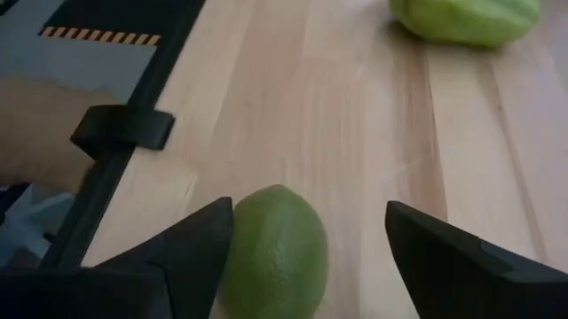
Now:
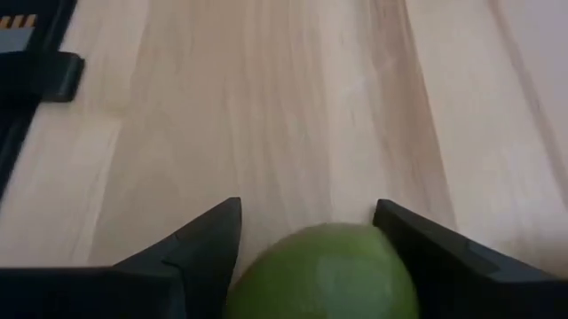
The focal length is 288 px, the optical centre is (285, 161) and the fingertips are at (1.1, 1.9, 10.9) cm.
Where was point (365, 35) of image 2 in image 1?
[399, 135]
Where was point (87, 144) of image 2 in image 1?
[170, 188]
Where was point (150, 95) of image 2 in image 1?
[224, 156]
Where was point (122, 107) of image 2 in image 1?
[200, 162]
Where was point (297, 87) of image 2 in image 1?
[342, 169]
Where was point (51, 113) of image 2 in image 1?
[144, 157]
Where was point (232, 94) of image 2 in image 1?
[289, 167]
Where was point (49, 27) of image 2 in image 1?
[146, 87]
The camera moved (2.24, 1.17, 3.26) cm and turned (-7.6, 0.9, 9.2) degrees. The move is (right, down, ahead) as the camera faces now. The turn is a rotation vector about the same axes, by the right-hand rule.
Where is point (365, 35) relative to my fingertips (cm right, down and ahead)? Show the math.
Match in image 1: (399, 135)
Lens distortion: small
With the camera's turn undone = (399, 135) rotated by (7.6, -0.9, -9.2) degrees = (388, 78)
Parallax in y = 78 - 35 = 43 px
Pixels from centre = 78 - 161 = -83 px
Depth = (focal length · move down - pixels from centre · move ahead) / parallax = (288 · 1.17 - (-83) · 3.26) / 43 = (336.96 - (-270.58)) / 43 = 607.54 / 43 = 14.1 cm
Right of the camera = (x - centre x) · depth / focal length = (365 - 285) · 14.1 / 288 = 3.9 cm
Down from the camera = (y - centre y) · depth / focal length = (35 - 161) · 14.1 / 288 = -6.2 cm
Offset = (right, down, depth) - fingertips = (3.9, -6.2, 14.1) - (1.1, 1.9, 10.9) = (2.8, -8.1, 3.2) cm
Would the fingertips close on that exact spot? no
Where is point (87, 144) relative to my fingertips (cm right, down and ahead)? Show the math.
Match in image 1: (170, 188)
Lens distortion: small
With the camera's turn undone = (170, 188) rotated by (7.6, -0.9, -9.2) degrees = (168, 168)
Parallax in x = 168 - 87 = 81 px
Pixels from centre = 168 - 285 = -117 px
Depth = (focal length · move right - pixels from centre · move ahead) / parallax = (288 · 2.24 - (-117) · 3.26) / 81 = (645.12 - (-381.42)) / 81 = 1026.54 / 81 = 12.7 cm
Right of the camera ≈ -8.9 cm
Down from the camera ≈ -0.7 cm
Offset = (right, down, depth) - fingertips = (-8.9, -0.7, 12.7) - (1.1, 1.9, 10.9) = (-10.0, -2.6, 1.8) cm
Would the fingertips close on that exact spot? no
